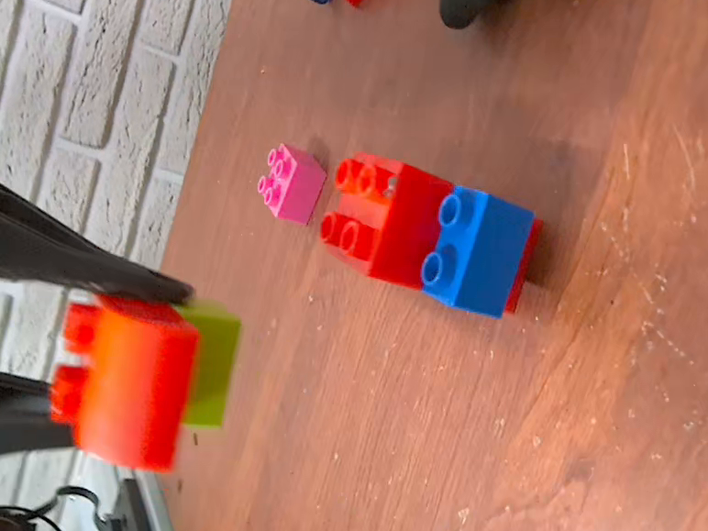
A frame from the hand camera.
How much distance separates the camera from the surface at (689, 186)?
5.9 in.
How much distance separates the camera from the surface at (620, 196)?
6.6 in.
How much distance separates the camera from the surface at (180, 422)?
6.5 in.
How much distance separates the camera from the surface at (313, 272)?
13.3 in.
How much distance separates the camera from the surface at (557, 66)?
7.9 in.
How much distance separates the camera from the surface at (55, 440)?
7.3 in.
